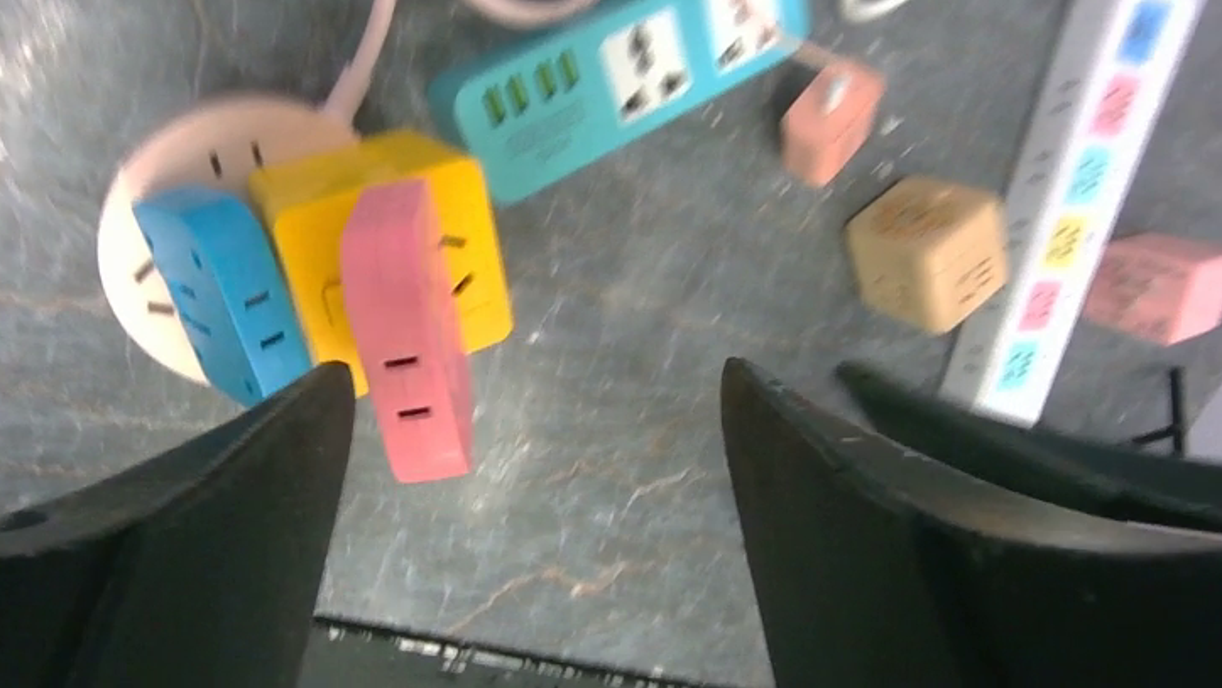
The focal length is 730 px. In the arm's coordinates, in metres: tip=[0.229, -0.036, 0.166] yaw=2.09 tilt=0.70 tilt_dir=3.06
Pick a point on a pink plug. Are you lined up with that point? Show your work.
Pink plug: at (391, 257)
Where the gripper would land, going straight down: (455, 305)
Gap right in the image: about -0.022 m
Gap up in the image: about 0.023 m
Image right, in the arm's axes = (cos(yaw), sin(yaw)) = (cos(2.09), sin(2.09)) = (-0.496, 0.868)
Image up, in the arm's axes = (-sin(yaw), cos(yaw)) = (-0.868, -0.496)
Move = gap right * image right + gap up * image up = -0.022 * (-0.496, 0.868) + 0.023 * (-0.868, -0.496) = (-0.009, -0.031) m
Target = tip + move = (0.229, -0.036) + (-0.009, -0.031) = (0.220, -0.067) m
Length of the move = sqrt((-0.009)^2 + (-0.031)^2) = 0.032 m
Lined up (within 0.02 m)? 0.032 >= 0.02, so no
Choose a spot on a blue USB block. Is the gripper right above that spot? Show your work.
Blue USB block: at (560, 98)
Where the gripper would land, going straight down: (455, 305)
Gap right in the image: about 0.071 m
Gap up in the image: about 0.045 m
Image right, in the arm's axes = (cos(yaw), sin(yaw)) = (cos(2.09), sin(2.09)) = (-0.496, 0.868)
Image up, in the arm's axes = (-sin(yaw), cos(yaw)) = (-0.868, -0.496)
Move = gap right * image right + gap up * image up = 0.071 * (-0.496, 0.868) + 0.045 * (-0.868, -0.496) = (-0.074, 0.039) m
Target = tip + move = (0.229, -0.036) + (-0.074, 0.039) = (0.155, 0.003) m
Length of the move = sqrt((-0.074)^2 + 0.039^2) = 0.084 m
Lined up (within 0.02 m)? 0.084 >= 0.02, so no
